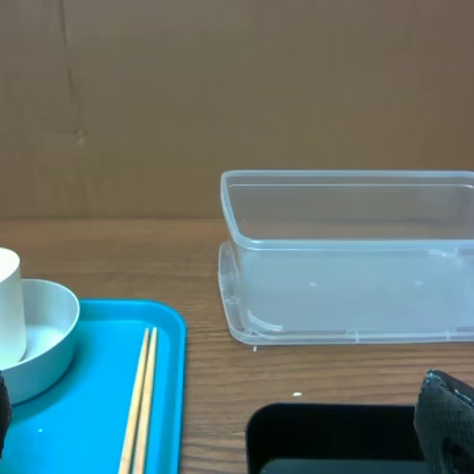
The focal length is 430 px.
Without touching the camera, which way should the bowl at (52, 304) be moved sideways so that it's centred horizontally in the frame?
=> Right.
Would a 300mm advance along the gripper axis leave the fingertips short of the level of the bowl at (52, 304)? True or false?
=> False.
